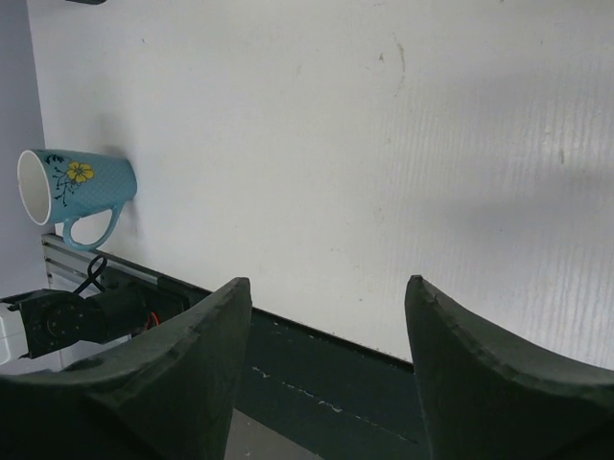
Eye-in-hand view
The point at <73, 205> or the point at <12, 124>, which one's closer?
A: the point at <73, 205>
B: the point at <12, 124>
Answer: A
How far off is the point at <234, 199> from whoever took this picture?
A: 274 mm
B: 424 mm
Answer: B
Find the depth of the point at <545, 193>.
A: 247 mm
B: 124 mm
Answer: A
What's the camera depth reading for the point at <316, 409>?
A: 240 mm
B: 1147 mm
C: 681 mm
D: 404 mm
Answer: D
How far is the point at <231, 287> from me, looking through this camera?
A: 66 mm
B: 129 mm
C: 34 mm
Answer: B
